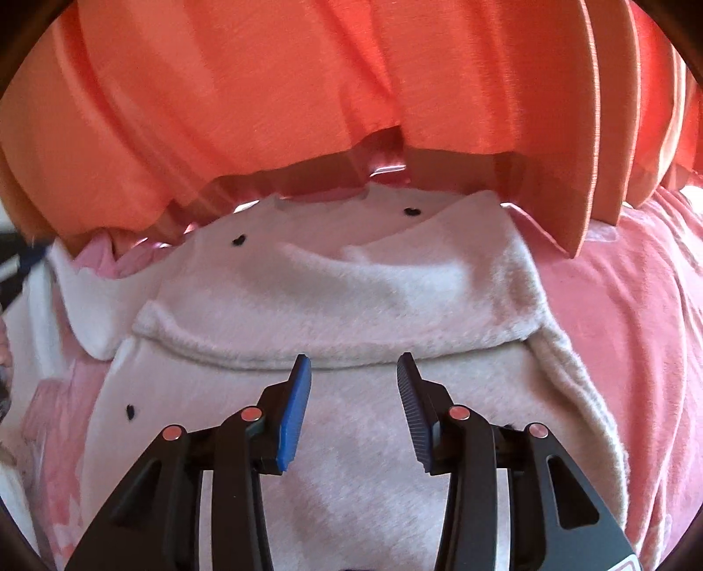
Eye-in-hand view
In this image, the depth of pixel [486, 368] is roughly 7 inches.
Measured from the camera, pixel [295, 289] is 10 inches away.
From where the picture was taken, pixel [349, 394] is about 7 inches away.
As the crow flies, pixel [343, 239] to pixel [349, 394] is 7 inches.
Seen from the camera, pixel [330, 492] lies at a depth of 5 inches.
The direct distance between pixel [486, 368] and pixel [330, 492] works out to 5 inches.
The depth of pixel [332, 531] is 5 inches.
